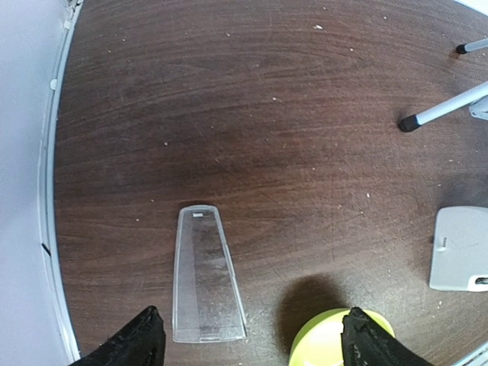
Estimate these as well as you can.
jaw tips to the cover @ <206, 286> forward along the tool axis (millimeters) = 120
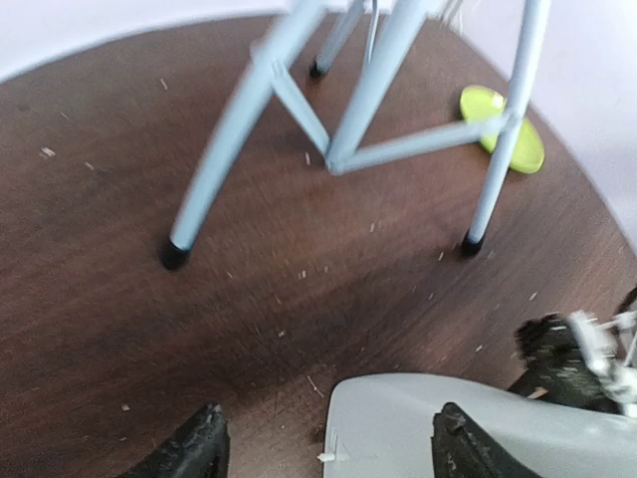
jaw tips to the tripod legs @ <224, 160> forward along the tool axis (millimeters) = 104
